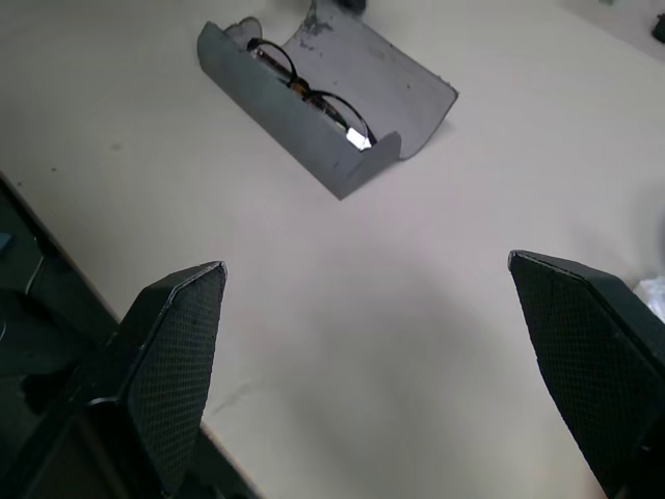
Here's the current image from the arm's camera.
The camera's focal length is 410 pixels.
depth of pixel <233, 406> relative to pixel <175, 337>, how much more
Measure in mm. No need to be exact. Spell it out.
one hundred sixteen millimetres

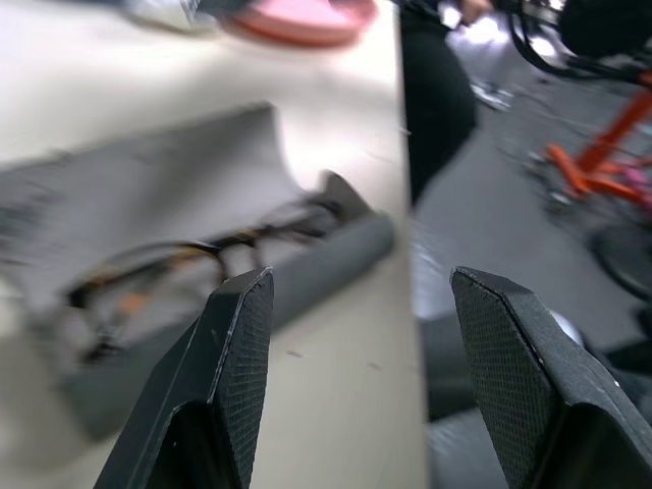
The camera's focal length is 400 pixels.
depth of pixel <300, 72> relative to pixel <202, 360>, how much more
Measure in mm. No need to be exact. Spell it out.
three hundred one millimetres

